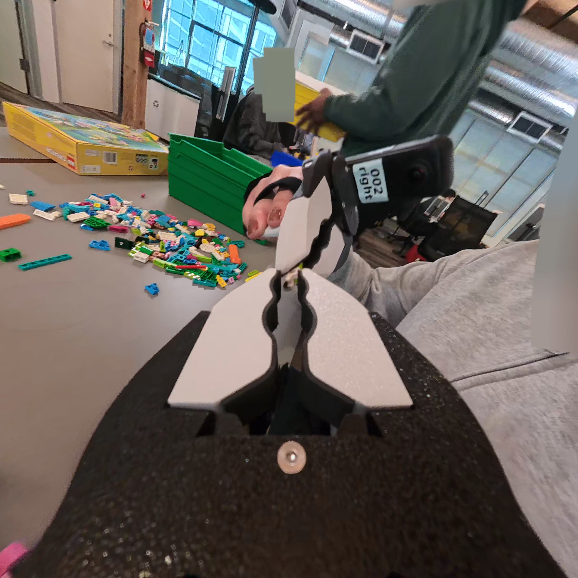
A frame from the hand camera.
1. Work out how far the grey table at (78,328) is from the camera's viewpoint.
23.8cm
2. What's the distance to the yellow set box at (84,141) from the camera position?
47.1cm
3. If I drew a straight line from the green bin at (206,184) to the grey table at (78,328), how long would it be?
39.6cm
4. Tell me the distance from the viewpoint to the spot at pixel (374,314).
9.5cm
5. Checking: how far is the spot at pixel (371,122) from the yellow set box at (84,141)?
83.1cm
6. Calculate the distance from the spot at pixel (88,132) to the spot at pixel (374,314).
70.8cm
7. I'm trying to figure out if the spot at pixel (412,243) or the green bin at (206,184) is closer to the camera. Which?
the green bin at (206,184)
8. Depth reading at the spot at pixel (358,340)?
8.2cm
